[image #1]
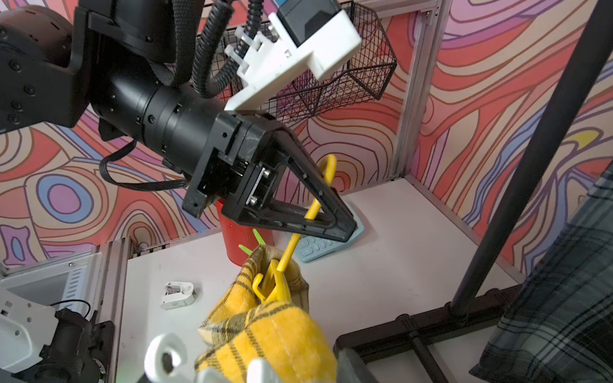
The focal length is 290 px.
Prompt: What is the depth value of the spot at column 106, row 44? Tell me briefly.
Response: I'd say 18.4 centimeters.

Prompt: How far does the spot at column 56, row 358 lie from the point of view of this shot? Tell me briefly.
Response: The depth is 32.2 centimeters.

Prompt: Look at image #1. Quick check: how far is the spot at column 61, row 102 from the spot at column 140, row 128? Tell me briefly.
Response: Around 5.0 centimeters, point to point.

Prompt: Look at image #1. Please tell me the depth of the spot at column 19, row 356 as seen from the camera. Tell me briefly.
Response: Around 29.6 centimeters.

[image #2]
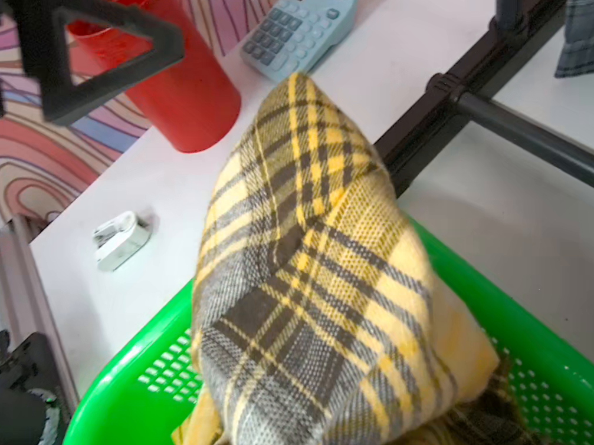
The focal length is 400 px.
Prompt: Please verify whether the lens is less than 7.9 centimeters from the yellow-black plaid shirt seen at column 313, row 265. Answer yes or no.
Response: No

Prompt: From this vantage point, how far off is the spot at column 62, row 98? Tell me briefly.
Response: The depth is 22.3 centimeters.

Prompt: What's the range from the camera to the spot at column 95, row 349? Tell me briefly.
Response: 42.0 centimeters, roughly.

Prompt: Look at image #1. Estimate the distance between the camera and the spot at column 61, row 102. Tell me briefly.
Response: 17.2 centimeters from the camera.

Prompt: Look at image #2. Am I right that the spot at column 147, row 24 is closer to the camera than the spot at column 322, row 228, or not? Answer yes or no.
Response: No

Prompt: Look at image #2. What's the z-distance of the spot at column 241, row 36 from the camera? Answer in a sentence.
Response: The camera is 64.5 centimeters from the spot at column 241, row 36.

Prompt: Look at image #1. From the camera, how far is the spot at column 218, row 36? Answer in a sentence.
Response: The camera is 16.6 centimeters from the spot at column 218, row 36.

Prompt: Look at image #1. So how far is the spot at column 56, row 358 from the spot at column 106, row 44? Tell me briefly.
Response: Best guess: 37.1 centimeters.

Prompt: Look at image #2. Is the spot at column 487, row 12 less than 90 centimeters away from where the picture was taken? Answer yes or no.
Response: Yes

